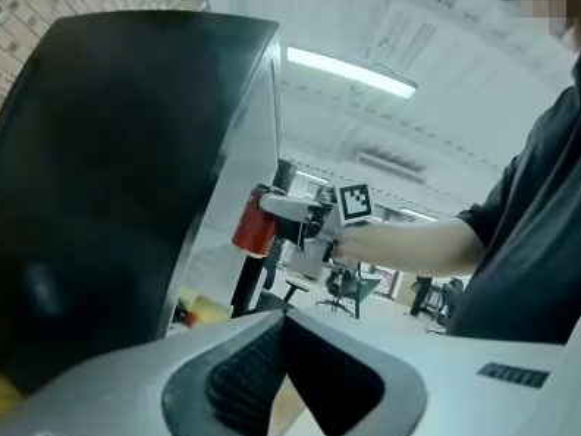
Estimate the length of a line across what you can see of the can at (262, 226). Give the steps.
True span ≈ 6.7 cm
Endpoints: (240, 217), (275, 232)
Apparent span = sqrt((275 - 240)^2 + (232 - 217)^2) = 38 px
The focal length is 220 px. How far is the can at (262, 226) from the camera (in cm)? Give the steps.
Depth = focal length * true span / apparent span = 220 * 6.7 / 38 = 38.8 cm
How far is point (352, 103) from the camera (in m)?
3.011
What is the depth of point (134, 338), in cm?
14.3
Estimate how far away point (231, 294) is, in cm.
52.3
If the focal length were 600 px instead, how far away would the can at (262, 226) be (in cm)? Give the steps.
Depth = focal length * true span / apparent span = 600 * 6.7 / 38 = 105.8 cm
